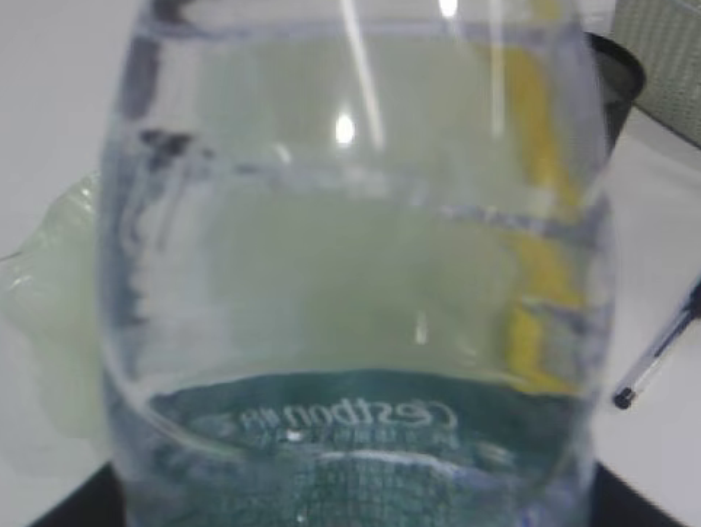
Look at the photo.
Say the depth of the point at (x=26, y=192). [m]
0.452 metres.

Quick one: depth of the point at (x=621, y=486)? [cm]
8.5 centimetres.

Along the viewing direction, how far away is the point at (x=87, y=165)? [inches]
18.7 inches.

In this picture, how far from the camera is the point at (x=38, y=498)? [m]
0.318 metres.

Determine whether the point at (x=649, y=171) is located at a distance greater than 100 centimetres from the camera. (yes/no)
No.

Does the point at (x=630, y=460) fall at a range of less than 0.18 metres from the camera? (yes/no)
No.

